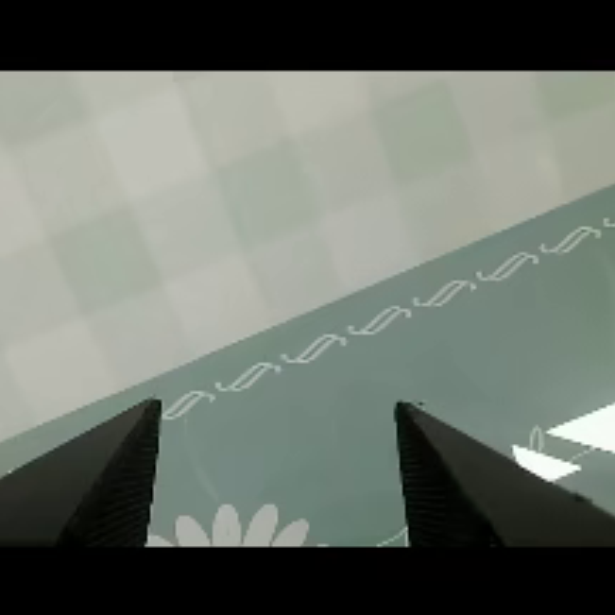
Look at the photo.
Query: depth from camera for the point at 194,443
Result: About 32.8 cm
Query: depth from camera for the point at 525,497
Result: About 8.4 cm
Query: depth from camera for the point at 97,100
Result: About 29.0 cm
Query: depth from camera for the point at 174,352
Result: About 31.7 cm
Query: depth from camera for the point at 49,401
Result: About 31.0 cm
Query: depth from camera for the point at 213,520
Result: About 33.8 cm
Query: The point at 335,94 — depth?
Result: About 30.9 cm
